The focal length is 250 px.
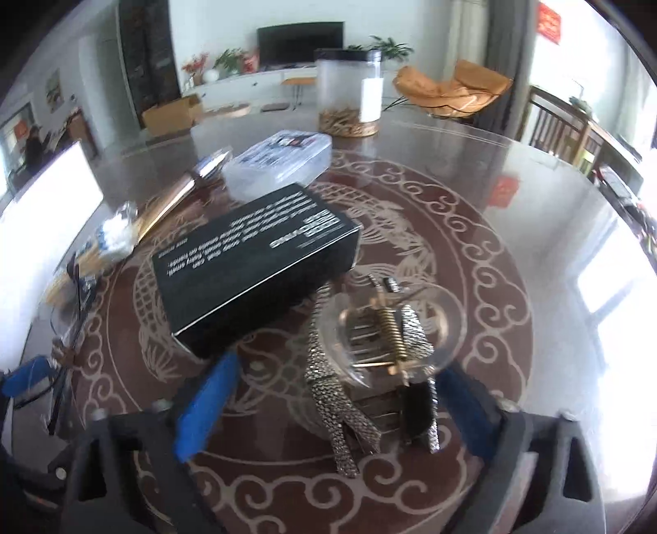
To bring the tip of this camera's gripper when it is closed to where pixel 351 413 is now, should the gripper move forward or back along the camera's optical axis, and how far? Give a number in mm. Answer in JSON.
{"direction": "back", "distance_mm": 40}

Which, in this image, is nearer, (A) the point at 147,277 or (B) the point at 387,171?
(A) the point at 147,277

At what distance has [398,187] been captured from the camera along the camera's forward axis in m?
0.210

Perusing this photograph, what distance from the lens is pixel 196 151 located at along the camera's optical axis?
28.3 cm

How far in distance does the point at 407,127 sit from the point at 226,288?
36.3 cm

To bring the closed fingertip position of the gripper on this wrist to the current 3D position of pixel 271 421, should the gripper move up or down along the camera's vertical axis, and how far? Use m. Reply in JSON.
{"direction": "down", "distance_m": 0.027}

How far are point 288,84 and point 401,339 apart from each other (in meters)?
2.588

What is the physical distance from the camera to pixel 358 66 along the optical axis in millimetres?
212

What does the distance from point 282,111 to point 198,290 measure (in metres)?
0.408

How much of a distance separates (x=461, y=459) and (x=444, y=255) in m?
0.128

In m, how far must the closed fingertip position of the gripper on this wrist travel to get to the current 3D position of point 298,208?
0.079

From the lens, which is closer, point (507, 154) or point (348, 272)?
point (348, 272)

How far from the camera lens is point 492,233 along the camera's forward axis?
178 millimetres

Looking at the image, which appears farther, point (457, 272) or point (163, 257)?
point (457, 272)

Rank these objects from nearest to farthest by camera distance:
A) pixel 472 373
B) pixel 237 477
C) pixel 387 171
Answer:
pixel 237 477
pixel 472 373
pixel 387 171

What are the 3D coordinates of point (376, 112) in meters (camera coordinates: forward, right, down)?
(0.269, 0.056, -0.218)

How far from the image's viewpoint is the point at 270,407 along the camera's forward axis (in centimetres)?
10.5

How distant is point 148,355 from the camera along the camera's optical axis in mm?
115

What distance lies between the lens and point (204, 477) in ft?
0.263

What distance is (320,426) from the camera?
100 mm

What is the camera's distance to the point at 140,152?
0.329m

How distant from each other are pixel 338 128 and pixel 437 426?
323mm

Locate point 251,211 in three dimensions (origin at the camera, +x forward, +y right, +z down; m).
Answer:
(0.133, -0.045, -0.040)

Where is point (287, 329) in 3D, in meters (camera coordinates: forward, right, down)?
(0.129, -0.024, 0.025)

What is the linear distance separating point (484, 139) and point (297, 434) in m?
0.477

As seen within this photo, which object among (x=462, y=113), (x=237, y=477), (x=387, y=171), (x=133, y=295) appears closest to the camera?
(x=237, y=477)

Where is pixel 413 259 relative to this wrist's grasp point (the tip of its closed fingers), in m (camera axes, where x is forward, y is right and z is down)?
(0.029, 0.051, -0.051)
